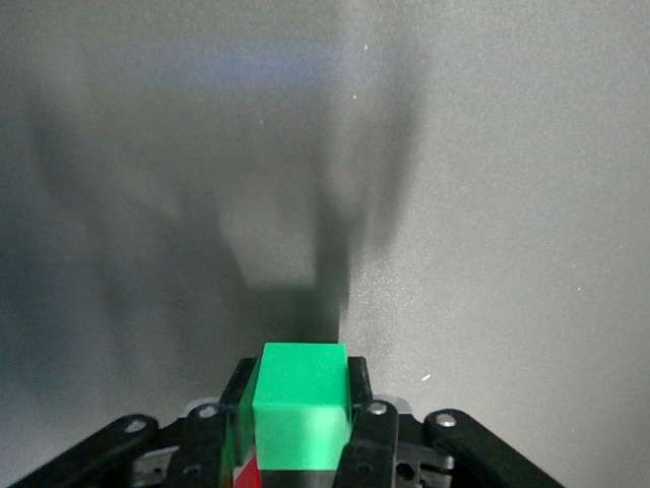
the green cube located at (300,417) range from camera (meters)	0.13
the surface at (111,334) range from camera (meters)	0.18
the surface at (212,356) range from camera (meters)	0.19
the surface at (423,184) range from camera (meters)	0.15
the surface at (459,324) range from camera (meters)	0.18
